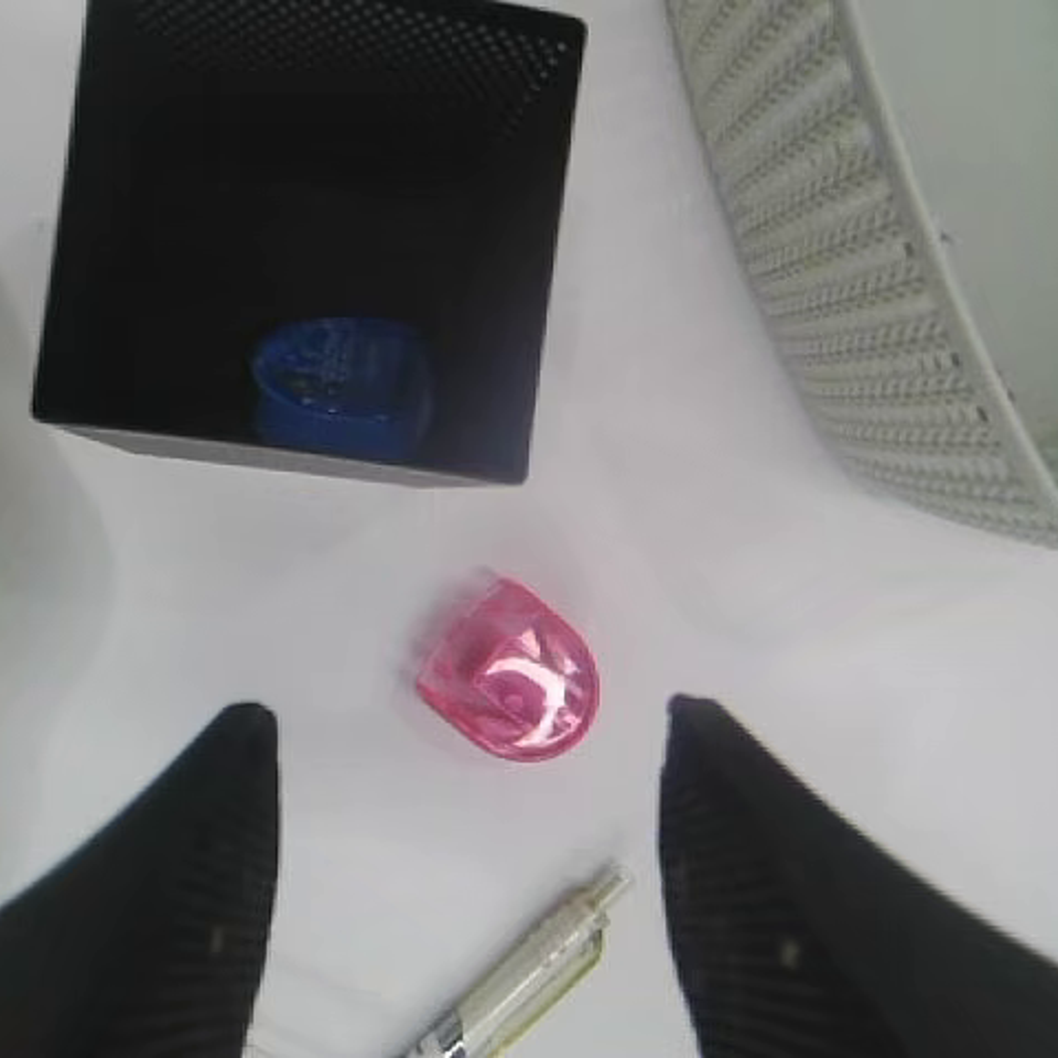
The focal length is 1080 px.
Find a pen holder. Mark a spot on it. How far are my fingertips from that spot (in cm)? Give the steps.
Where the fingertips would meet: pixel (474, 779), depth ≈ 12.0 cm
Pen holder: pixel (311, 232), depth ≈ 25.4 cm
Ahead = object depth − fingertip depth = 25.4 − 12.0 = 13.4 cm
Right of the fingertips ≈ -3.6 cm
Down from the fingertips ≈ -9.3 cm
Distance = √(ahead² + right² + down²) = √(13.4² + (-3.6)² + (-9.3)²) = 16.7 cm
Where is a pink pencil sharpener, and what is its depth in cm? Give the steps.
Pixel: (508, 668)
Edge pixels: (462, 736), (564, 617)
Apparent span = √((564 − 462)² + (736 − 617)²) = 157 px
Real span ≈ 3.6 cm
Depth = focal length × real span ÷ apparent span = 1080 × 3.6 ÷ 157 = 24.8 cm
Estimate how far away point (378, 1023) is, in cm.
26.4
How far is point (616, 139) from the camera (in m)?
0.276
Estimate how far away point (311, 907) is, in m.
0.262
